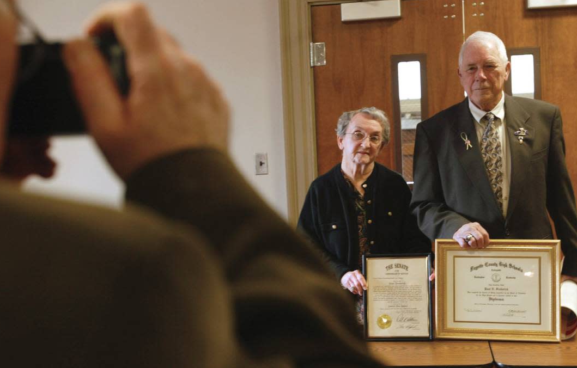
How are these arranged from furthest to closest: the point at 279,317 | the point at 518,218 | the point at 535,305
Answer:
the point at 518,218 → the point at 535,305 → the point at 279,317

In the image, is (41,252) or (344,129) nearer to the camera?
(41,252)

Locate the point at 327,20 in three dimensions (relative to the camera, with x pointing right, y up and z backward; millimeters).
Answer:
(212, 880, -3529)

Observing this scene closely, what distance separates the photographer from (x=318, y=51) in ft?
11.6

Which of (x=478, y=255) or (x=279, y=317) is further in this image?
(x=478, y=255)

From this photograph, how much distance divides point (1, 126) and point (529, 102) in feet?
8.00

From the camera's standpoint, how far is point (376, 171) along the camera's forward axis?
98.7 inches

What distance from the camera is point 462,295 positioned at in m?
1.98

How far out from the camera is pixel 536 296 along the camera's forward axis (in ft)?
6.34

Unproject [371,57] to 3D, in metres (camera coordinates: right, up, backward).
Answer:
(0.44, 0.68, -3.51)

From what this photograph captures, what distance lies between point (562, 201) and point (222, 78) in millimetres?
1965

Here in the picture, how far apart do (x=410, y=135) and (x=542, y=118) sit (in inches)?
44.7

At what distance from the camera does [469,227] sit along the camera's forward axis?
1.99 m

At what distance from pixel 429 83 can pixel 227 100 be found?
129 inches

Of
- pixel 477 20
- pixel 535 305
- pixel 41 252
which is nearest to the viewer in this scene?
pixel 41 252

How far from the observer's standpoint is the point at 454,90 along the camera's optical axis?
346 centimetres

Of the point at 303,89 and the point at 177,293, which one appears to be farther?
the point at 303,89

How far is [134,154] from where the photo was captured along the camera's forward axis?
0.27 m

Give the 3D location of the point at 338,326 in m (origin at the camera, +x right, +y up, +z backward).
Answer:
(0.02, -0.06, -0.28)

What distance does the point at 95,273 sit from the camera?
0.21 meters

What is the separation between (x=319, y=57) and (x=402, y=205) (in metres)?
1.35

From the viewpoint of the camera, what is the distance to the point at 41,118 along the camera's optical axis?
28cm

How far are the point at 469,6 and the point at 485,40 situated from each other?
109 cm
